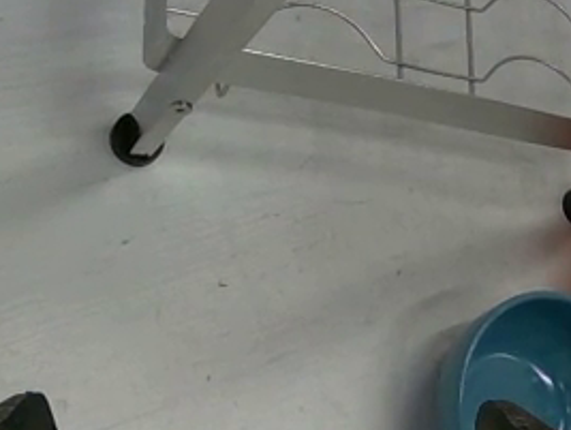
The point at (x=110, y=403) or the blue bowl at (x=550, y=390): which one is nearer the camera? point at (x=110, y=403)
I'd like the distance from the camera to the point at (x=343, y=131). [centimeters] 43.2
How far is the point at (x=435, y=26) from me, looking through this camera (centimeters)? 47.3
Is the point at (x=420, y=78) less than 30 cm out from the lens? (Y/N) N
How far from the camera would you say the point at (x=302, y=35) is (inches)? 17.2
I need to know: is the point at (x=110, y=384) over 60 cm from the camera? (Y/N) N
